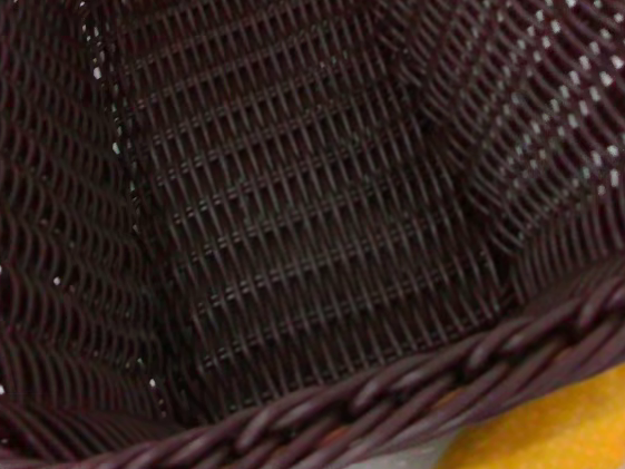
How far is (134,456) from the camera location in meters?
0.135

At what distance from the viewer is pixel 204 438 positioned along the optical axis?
136 millimetres

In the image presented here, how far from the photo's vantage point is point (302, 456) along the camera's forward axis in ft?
0.443

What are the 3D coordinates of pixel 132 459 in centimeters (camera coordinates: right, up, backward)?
(-3.6, -4.5, -13.5)

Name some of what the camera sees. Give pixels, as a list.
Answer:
- banana [563, 445]
- basket [274, 221]

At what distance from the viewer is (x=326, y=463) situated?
0.434ft

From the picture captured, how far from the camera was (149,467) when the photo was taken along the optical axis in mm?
135

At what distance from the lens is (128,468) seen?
134 mm

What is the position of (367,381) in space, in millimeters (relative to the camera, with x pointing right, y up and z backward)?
(11, -30, -139)

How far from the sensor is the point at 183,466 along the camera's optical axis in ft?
0.447

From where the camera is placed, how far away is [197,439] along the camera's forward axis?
136mm
